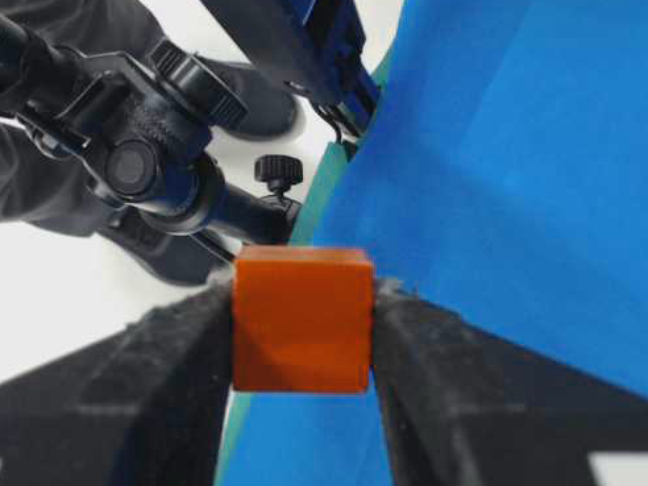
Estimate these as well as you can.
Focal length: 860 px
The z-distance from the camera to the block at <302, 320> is 151 mm.
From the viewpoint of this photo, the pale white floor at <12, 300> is 1520 mm away.
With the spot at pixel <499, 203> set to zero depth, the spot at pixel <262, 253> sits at -279 mm.
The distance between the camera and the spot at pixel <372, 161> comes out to 432 mm.
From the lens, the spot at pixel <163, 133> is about 323 mm away.
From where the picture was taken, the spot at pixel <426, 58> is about 443 mm away.
